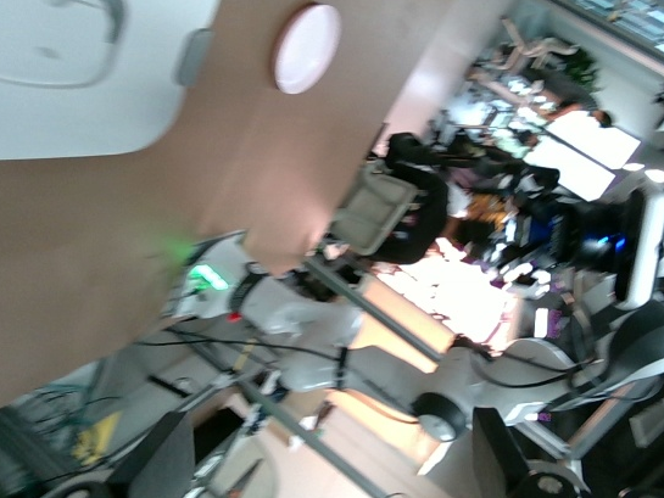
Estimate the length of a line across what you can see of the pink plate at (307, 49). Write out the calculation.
Real size ≈ 18.0 cm
Opposite edges: (281, 90), (328, 5)
Apparent size = √((328 - 281)² + (90 - 5)²) = 97 px
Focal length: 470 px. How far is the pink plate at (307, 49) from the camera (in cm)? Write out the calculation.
Distance = focal length · real size / apparent size = 470 · 18.0 / 97 = 87.2 cm
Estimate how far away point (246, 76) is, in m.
0.821
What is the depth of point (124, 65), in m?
0.471
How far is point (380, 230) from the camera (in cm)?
214.7
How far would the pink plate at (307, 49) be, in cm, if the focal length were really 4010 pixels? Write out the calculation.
Distance = focal length · real size / apparent size = 4010 · 18.0 / 97 = 744.1 cm
